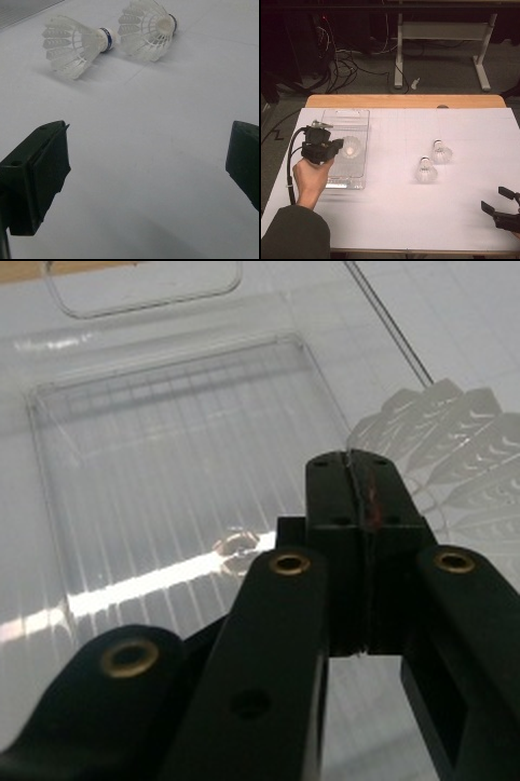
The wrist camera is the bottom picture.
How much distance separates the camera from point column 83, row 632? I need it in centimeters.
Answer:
20.7 cm
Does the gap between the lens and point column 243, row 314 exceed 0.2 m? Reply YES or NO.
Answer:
YES
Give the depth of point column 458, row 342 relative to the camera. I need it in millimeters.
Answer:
280 mm
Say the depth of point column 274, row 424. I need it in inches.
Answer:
9.9 in
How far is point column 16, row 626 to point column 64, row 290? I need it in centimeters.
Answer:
20.1 cm
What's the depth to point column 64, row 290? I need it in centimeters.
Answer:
29.5 cm
